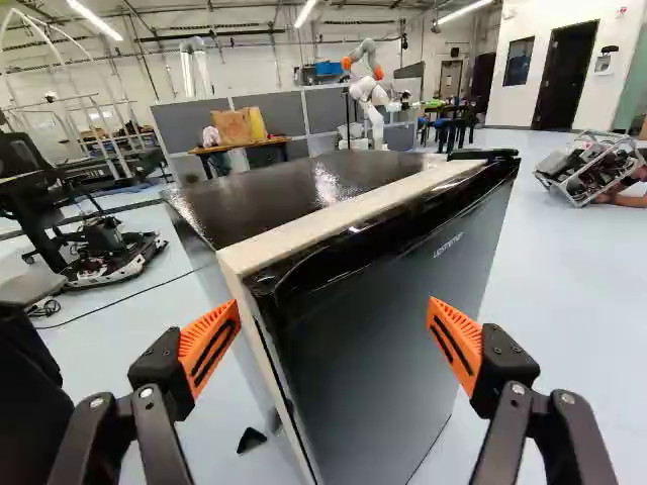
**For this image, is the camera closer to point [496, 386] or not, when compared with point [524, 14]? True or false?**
True.

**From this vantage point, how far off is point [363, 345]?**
0.24 meters.

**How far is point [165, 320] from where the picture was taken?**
1.26 meters.

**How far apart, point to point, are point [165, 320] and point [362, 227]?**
1.45 meters.

